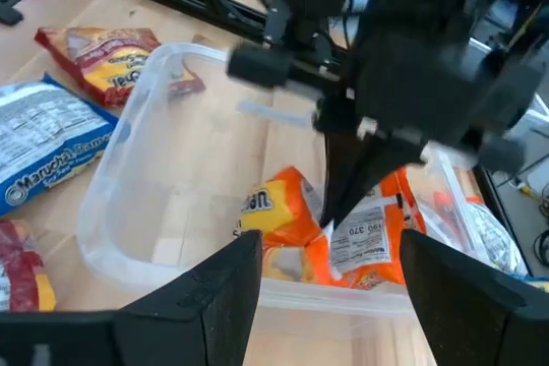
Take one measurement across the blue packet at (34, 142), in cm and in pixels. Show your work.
True size ≈ 9.5 cm
Endpoints: (3, 86), (57, 183)
Size in the image = sqrt((57 - 3)^2 + (183 - 86)^2) = 111 px
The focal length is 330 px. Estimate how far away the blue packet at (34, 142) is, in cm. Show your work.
Distance = focal length * true size / size in the image = 330 * 9.5 / 111 = 28.2 cm
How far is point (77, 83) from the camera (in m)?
0.36
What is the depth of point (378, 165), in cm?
20.0
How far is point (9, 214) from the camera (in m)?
0.27
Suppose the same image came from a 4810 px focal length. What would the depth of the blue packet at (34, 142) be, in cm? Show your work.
Distance = focal length * true size / size in the image = 4810 * 9.5 / 111 = 411.7 cm
